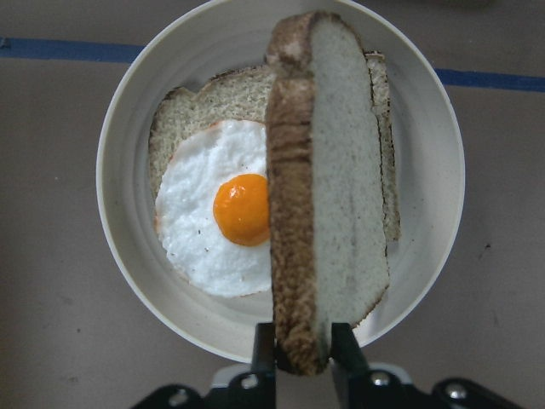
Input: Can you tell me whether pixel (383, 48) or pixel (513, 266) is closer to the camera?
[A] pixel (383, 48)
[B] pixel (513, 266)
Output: A
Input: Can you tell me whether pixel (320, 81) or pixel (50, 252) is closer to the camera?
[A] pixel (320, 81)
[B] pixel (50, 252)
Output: A
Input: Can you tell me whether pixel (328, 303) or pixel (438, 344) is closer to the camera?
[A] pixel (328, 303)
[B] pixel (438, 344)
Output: A
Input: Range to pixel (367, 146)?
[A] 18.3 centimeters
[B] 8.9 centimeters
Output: A
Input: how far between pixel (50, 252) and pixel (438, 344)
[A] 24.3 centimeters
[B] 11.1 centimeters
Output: A
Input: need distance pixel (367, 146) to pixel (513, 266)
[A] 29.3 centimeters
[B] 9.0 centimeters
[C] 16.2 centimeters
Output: C
